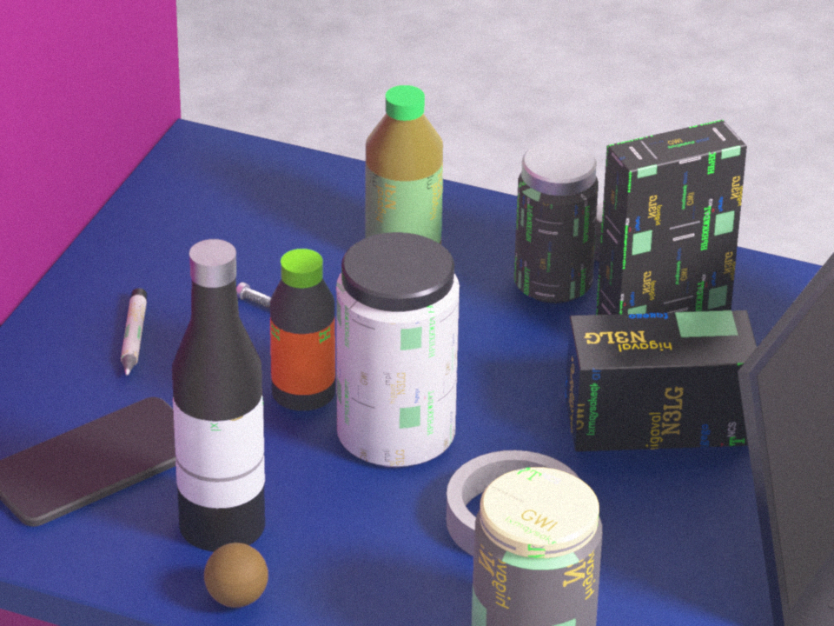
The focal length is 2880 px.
**More than 280 cm between the camera and the box near <657, 380>?
A) No B) Yes**
A

**Does the marker near <134, 329> sit beyond the 150 cm mark from the camera?
A) No B) Yes**
B

**I'm wondering how far the jar near <396, 349> is from the spot at pixel <820, 201>.
A) 359 cm B) 165 cm C) 781 cm**
B

**Compute the depth of the jar near <396, 349> in camera coordinates.
A) 100 cm B) 396 cm C) 788 cm D) 199 cm**
D

**Tell me the distance from the viewpoint to the bottle near <302, 334>.
A) 206 cm B) 506 cm C) 323 cm D) 132 cm**
A

**The spot at pixel <202, 243> is less than 80 cm from camera, true?
A) Yes B) No**
B

**Estimate how far from the lens the spot at pixel <824, 476> is.
A) 193 cm B) 94 cm C) 46 cm**
A

